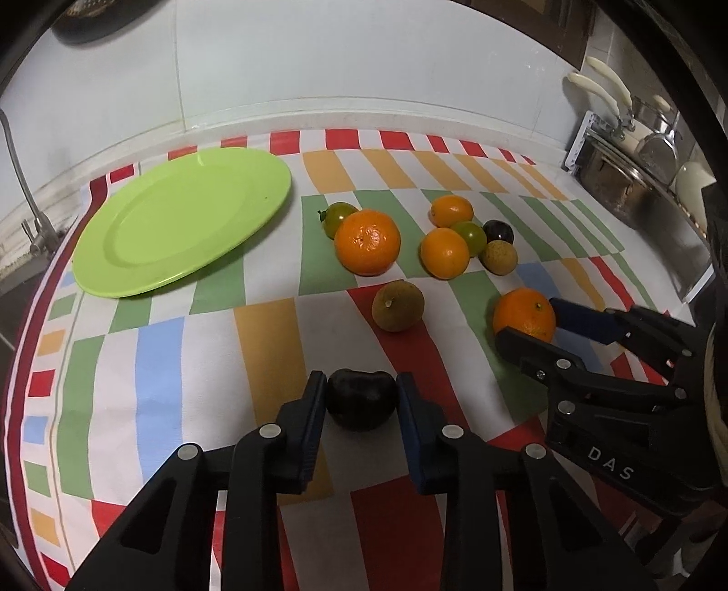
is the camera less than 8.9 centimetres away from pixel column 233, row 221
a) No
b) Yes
a)
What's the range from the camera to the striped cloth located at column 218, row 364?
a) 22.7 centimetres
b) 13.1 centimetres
b)
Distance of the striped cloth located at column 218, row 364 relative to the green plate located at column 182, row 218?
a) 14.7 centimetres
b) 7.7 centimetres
a)
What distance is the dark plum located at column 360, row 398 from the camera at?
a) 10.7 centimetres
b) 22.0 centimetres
a)
